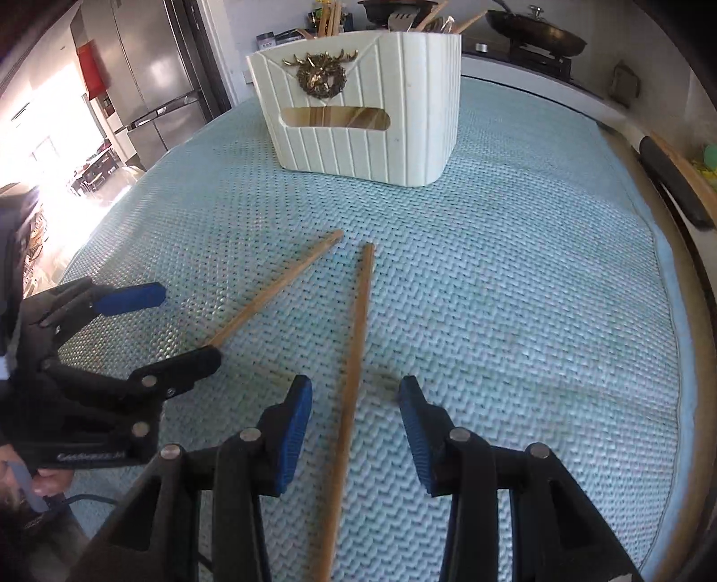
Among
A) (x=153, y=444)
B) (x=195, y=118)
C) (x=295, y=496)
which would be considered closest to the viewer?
(x=153, y=444)

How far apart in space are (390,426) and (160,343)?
0.157 metres

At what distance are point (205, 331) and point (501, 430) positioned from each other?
6.86 inches

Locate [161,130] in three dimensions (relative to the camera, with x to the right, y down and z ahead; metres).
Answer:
(-0.863, -0.801, 0.803)

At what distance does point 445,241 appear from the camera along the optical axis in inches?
6.57

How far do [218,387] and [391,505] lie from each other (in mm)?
108

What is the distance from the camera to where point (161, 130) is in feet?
2.641

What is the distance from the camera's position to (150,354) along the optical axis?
0.497ft

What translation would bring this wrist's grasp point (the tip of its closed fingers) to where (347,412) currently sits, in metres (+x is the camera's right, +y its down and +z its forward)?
(-0.004, 0.011, -0.007)

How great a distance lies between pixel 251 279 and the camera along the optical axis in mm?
170

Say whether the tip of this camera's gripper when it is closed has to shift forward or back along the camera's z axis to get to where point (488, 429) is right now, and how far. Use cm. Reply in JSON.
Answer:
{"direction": "back", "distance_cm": 2.0}

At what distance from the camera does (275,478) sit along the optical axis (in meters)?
0.064

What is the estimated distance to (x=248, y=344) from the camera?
0.147 metres

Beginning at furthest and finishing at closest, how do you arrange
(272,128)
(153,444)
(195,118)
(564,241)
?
(195,118) → (272,128) → (564,241) → (153,444)

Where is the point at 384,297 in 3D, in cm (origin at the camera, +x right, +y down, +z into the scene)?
(1.7, -0.7, 15.2)

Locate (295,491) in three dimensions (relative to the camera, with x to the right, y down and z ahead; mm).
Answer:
(-27, 84, 105)

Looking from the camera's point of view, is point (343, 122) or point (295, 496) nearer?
point (295, 496)

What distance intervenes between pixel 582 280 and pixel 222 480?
21.9cm

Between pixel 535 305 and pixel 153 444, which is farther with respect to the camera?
pixel 535 305

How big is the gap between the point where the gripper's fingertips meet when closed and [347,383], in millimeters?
4

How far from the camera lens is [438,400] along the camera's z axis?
0.120m

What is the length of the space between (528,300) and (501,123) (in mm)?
292

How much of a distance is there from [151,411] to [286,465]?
0.231ft

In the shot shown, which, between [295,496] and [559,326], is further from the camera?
[559,326]

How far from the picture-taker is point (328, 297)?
0.513ft

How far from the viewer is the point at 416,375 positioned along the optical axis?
0.416ft

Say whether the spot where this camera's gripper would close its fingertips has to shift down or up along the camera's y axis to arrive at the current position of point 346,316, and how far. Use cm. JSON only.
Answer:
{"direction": "up", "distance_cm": 3.3}
